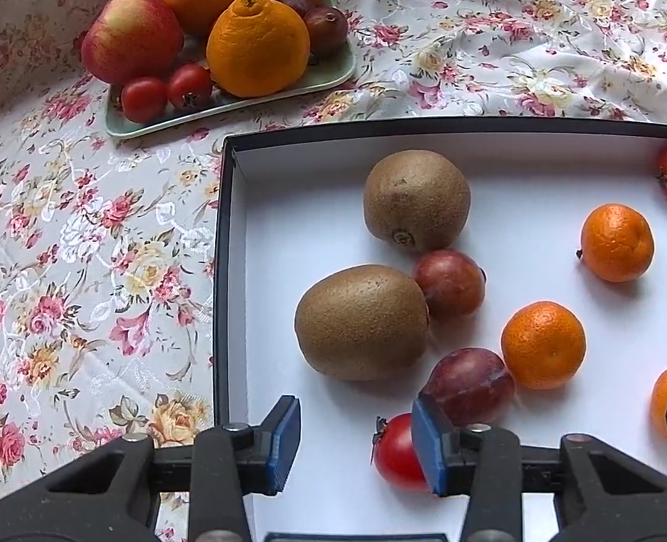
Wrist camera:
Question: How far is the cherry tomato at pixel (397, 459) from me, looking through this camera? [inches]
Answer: Approximately 7.0 inches

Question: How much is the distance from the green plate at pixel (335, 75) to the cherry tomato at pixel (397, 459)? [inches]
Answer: Approximately 9.8 inches

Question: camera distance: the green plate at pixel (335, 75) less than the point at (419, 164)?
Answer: No

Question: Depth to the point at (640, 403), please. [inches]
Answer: Approximately 7.8 inches

